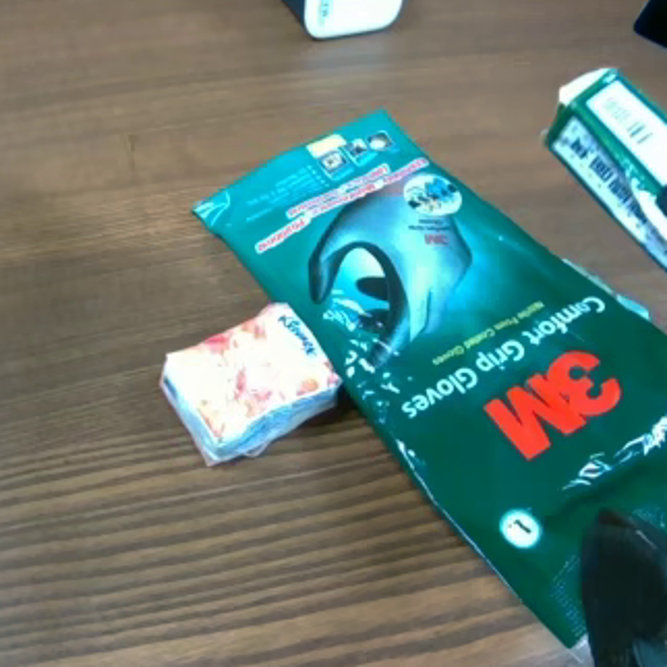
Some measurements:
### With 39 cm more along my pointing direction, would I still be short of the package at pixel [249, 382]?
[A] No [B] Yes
[A]

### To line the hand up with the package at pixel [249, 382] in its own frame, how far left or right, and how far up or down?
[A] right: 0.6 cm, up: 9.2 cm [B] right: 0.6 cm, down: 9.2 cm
[B]

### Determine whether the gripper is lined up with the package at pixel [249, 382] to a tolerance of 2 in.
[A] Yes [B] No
[B]

